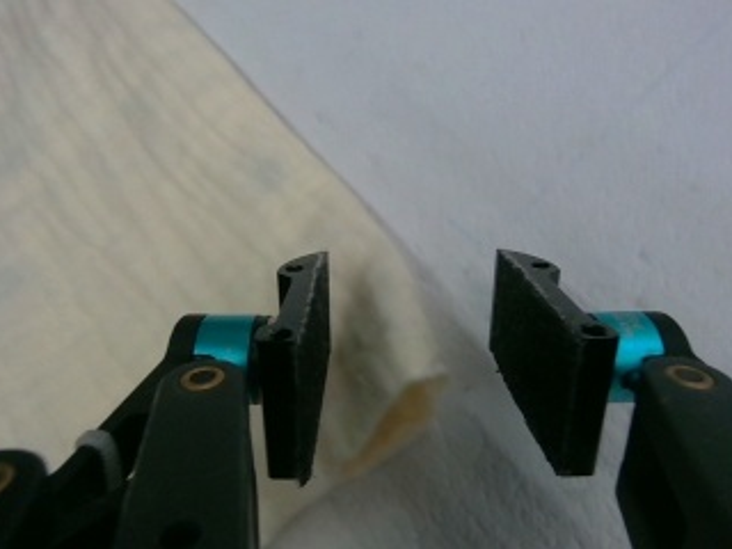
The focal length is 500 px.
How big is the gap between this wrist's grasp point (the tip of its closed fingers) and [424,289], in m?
0.01

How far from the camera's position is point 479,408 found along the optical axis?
0.356ft

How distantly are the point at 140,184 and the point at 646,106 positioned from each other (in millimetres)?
146

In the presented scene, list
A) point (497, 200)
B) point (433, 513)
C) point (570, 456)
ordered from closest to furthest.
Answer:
point (570, 456)
point (433, 513)
point (497, 200)

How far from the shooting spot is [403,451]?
0.356 ft

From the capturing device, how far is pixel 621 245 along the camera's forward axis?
0.375ft

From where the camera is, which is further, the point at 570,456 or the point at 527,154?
the point at 527,154

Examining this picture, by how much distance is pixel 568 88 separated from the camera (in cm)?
13.3

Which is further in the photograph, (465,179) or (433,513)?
(465,179)

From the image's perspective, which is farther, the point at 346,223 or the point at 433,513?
the point at 346,223

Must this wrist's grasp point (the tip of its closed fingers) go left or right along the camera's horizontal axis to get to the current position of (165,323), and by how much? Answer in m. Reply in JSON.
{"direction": "left", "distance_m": 0.062}

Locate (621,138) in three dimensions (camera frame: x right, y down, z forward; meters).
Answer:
(0.064, -0.034, 0.124)

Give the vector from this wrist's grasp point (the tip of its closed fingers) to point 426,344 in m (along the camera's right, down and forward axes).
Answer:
(0.006, 0.010, 0.004)

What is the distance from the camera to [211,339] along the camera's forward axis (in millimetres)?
76

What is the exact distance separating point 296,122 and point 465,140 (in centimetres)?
5.2

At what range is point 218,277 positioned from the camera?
0.447 feet

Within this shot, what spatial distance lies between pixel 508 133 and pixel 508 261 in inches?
2.22

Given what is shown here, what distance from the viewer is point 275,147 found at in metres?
0.15

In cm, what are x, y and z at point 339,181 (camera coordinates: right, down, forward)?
(-0.7, -2.6, 13.9)

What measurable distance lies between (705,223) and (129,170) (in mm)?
161

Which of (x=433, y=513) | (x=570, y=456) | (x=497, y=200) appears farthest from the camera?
(x=497, y=200)

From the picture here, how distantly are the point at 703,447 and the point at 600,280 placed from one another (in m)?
0.06

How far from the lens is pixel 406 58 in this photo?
149 millimetres

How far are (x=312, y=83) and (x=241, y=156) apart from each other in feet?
0.10

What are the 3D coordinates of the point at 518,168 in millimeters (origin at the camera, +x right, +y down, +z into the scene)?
(39, -27, 127)

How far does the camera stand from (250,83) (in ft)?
0.53

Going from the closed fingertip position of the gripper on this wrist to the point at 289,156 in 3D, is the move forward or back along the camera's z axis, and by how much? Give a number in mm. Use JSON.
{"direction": "forward", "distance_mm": 33}
